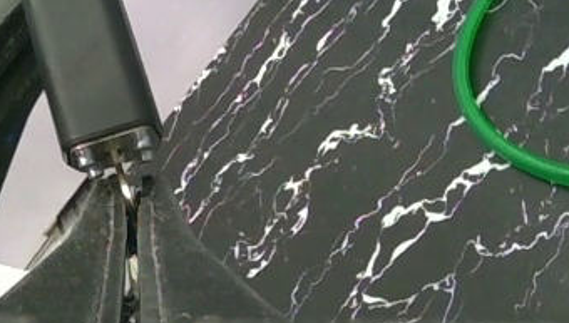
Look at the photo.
Question: Please compare point (245, 208) and the lock at pixel (99, 67) and say which is nearer to the camera. Format: JSON
Answer: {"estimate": "lock at pixel (99, 67)"}

Question: What's the distance to point (313, 178) from the camera position? (Unit: centimetres) No need to be exact. Format: JSON
Answer: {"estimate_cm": 64}

Question: Point (481, 246) — depth? (Unit: centimetres) No need to be exact. Format: JSON
Answer: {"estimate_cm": 51}

Question: Which is at less depth: point (215, 302) or point (276, 138)? Format: JSON
Answer: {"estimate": "point (215, 302)"}

Question: Depth of point (422, 136) from the viewer? (Unit: centimetres) No need to be exact. Format: JSON
Answer: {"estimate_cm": 59}

Question: How far from the camera would you say point (109, 163) is? (Unit: centimetres) No need to be exact. Format: JSON
Answer: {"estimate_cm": 14}

